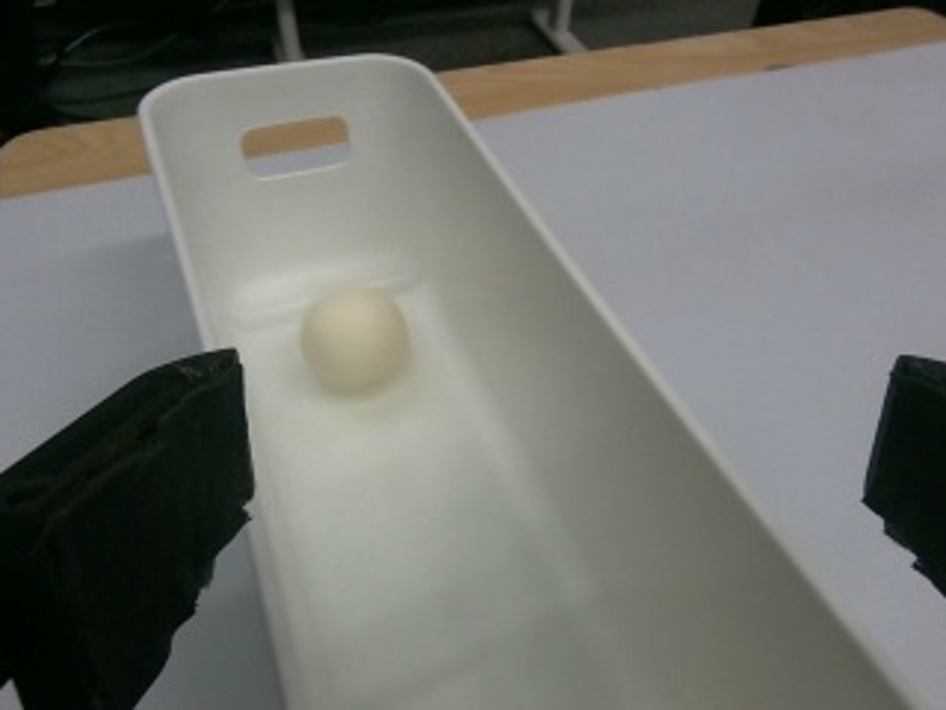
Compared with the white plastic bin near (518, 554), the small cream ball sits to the left in the photo.
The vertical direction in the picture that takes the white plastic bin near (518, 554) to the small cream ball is up.
